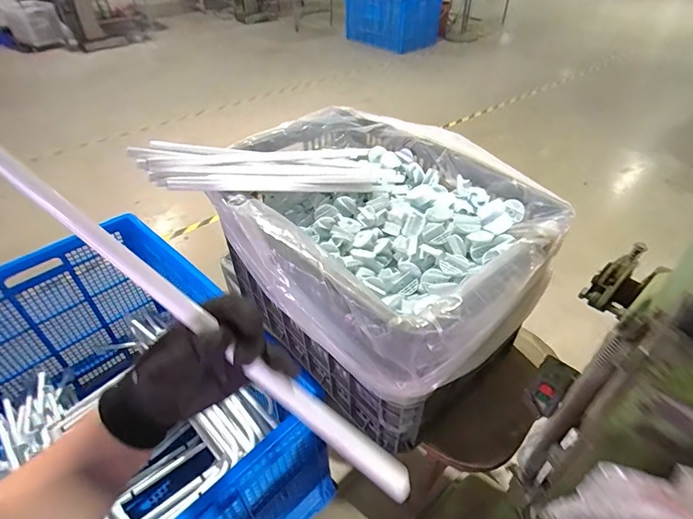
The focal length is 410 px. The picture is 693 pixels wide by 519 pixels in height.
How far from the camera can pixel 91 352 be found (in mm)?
1543

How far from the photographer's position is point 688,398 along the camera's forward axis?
12.6 centimetres

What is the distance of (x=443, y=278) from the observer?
0.73 metres

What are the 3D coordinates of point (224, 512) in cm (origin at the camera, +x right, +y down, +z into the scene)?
(-25.0, 51.8, 83.9)

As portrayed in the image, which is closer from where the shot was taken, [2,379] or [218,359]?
[218,359]

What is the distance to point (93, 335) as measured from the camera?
153.4 cm

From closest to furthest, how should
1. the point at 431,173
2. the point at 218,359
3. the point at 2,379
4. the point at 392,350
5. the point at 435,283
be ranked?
the point at 218,359 → the point at 392,350 → the point at 435,283 → the point at 431,173 → the point at 2,379

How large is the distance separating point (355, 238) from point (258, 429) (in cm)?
62.3

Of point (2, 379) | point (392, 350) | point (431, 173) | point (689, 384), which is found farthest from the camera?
point (2, 379)

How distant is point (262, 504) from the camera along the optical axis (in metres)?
0.95

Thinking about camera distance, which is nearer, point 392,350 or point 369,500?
point 392,350

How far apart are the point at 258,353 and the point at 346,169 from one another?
27.19 inches

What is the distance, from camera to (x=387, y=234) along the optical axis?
0.84 m

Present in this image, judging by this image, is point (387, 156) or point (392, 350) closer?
point (392, 350)

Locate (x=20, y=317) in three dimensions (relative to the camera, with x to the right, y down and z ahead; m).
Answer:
(-1.056, 0.188, 1.332)

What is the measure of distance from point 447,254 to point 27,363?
145.1cm

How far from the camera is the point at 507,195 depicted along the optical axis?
32.31 inches

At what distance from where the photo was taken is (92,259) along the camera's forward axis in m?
1.40

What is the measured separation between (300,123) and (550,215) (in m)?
0.61

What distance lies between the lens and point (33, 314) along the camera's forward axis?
4.403 feet

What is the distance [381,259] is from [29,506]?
0.61 metres

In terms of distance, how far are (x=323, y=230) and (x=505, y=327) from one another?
1.262 ft

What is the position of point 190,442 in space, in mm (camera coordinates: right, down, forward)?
(-520, 613, 1373)
